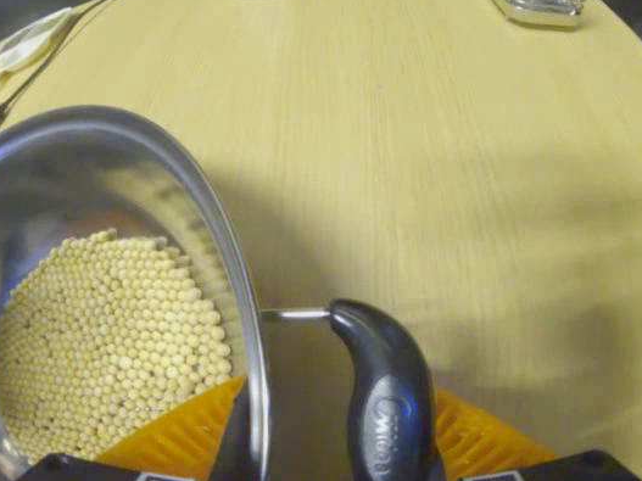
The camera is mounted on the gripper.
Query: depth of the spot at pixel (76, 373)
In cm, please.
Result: 17.3 centimetres
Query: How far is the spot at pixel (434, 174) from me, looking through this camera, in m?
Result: 0.205 metres
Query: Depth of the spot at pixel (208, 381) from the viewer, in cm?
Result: 16.1 centimetres
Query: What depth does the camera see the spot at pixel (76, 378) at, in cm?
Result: 17.1 centimetres
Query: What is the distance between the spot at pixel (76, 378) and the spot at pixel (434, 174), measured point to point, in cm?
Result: 23.4 centimetres
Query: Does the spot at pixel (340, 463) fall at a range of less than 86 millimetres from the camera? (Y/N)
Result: N
